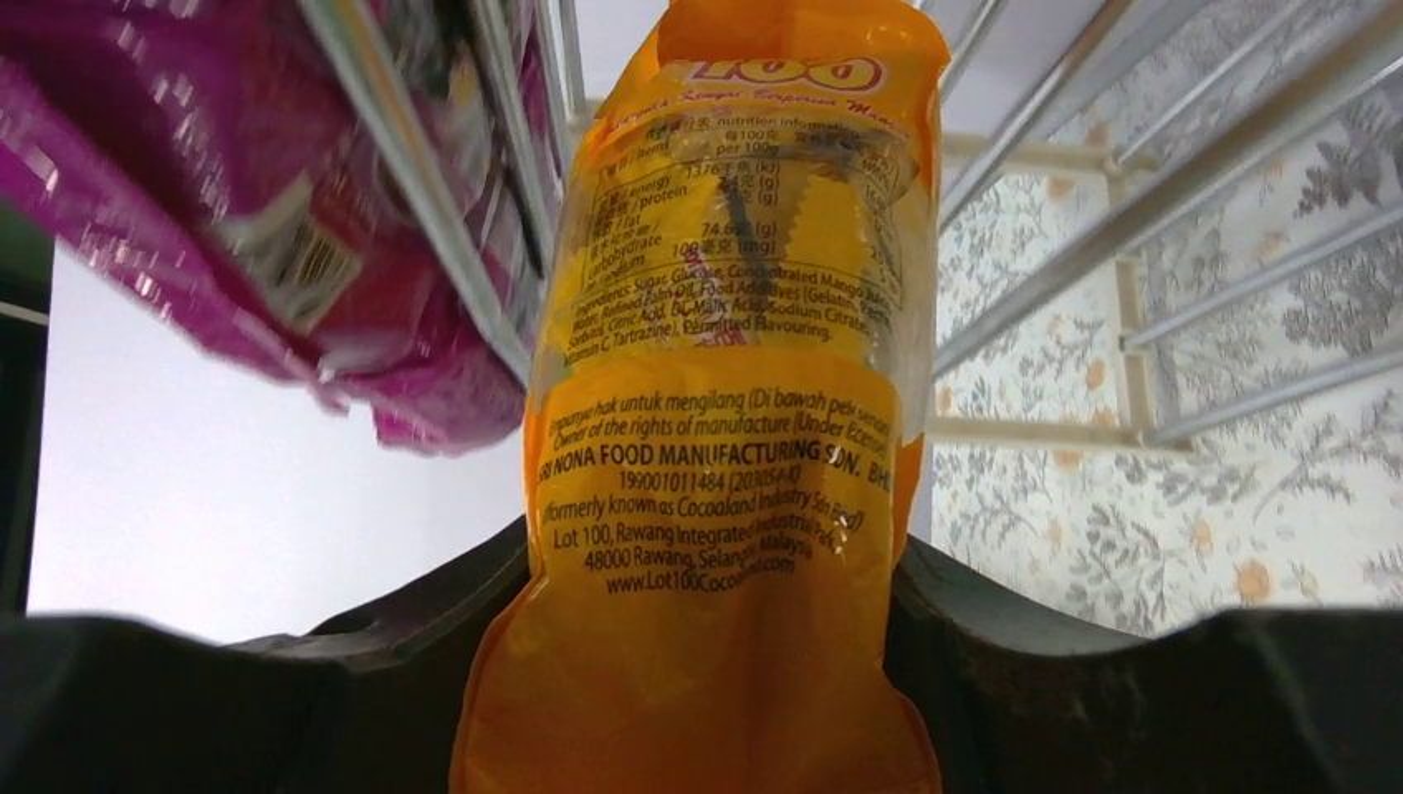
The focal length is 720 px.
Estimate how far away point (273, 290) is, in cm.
14.8
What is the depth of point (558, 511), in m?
0.08
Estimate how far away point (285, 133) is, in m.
0.12
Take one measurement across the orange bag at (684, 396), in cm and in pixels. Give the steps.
Real span ≈ 5.2 cm
Edges: (531, 395), (926, 399)
Apparent span = √((926 - 531)² + (399 - 395)²) = 395 px
